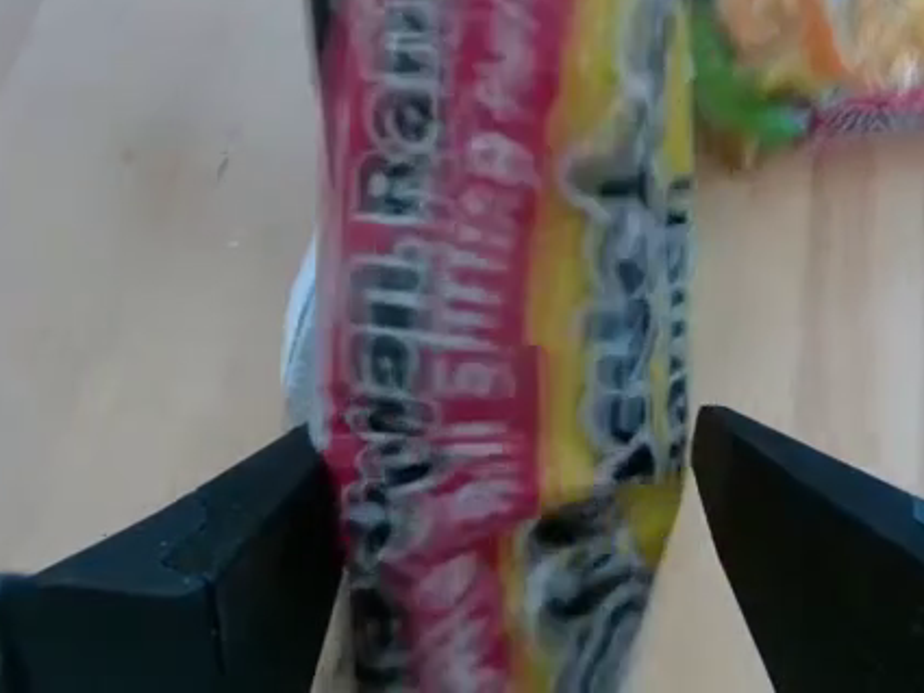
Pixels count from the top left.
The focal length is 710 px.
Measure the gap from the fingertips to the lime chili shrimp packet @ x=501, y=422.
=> 1.2 inches
